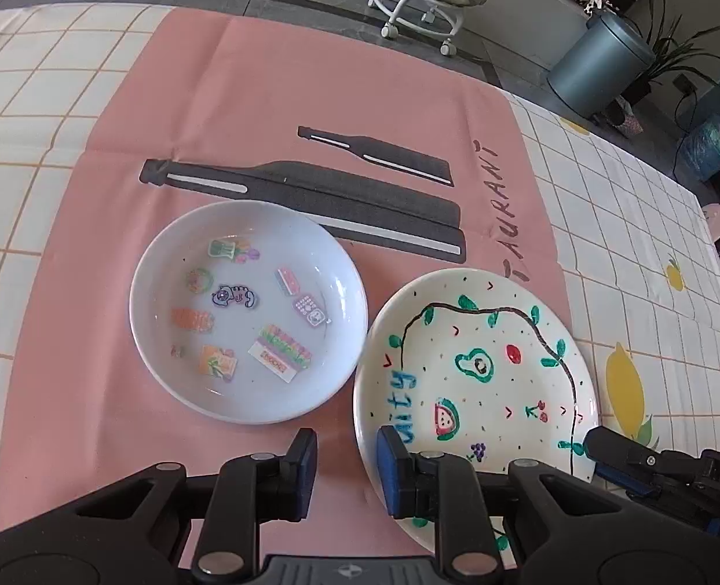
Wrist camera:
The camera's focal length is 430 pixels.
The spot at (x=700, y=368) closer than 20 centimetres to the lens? No.
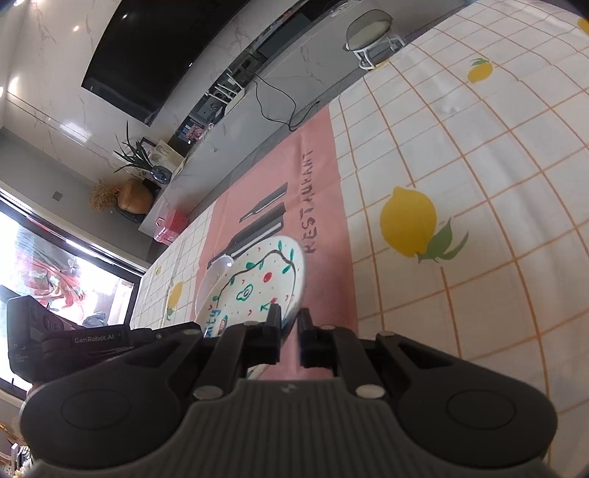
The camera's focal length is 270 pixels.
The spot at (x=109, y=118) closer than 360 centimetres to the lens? Yes.
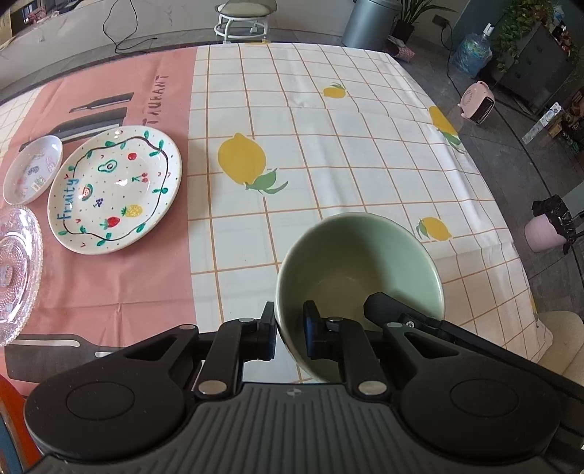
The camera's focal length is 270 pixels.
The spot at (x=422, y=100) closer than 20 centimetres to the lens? No.
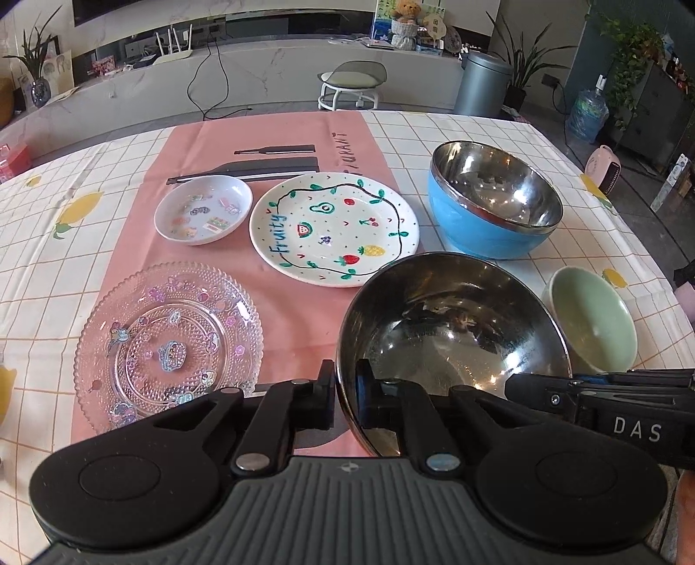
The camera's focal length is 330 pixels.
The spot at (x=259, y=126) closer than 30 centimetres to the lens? No.
